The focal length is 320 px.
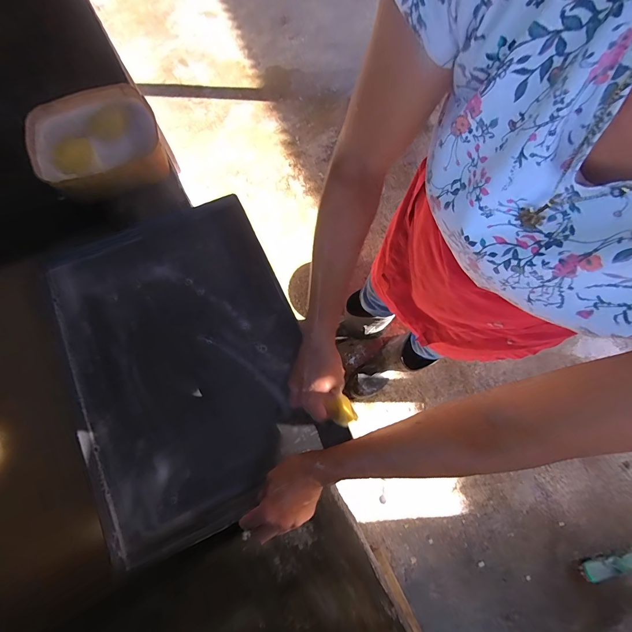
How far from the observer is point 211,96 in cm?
164.0

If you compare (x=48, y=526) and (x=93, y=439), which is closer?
(x=93, y=439)

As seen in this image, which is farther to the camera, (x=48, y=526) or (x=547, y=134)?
(x=48, y=526)

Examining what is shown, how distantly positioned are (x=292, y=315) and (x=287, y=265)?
91.3 centimetres

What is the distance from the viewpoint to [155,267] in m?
0.54

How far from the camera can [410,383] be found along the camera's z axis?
1.27 metres

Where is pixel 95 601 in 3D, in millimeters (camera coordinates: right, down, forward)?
(-338, 438, 492)

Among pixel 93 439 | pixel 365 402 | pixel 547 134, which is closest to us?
pixel 547 134

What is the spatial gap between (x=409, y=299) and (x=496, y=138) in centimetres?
47.9

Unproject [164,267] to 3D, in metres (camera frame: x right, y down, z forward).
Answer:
(-0.255, -0.082, 0.541)

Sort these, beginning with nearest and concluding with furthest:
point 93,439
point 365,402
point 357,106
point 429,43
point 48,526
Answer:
point 429,43 < point 357,106 < point 93,439 < point 48,526 < point 365,402

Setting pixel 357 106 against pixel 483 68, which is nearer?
pixel 483 68

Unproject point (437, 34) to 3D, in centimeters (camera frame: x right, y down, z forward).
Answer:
(7.2, -16.7, 19.1)

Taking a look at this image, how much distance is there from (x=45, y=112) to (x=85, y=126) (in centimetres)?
6.3

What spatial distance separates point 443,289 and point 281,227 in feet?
3.58

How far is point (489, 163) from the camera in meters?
0.21

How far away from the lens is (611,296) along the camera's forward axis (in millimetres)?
204

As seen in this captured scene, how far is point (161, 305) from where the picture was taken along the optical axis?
51.9 centimetres

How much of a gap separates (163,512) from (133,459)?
8.4 cm

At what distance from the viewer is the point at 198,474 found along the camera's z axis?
17.95 inches

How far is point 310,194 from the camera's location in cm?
148.9

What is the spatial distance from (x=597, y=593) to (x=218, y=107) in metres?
2.56

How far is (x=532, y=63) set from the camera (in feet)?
0.54
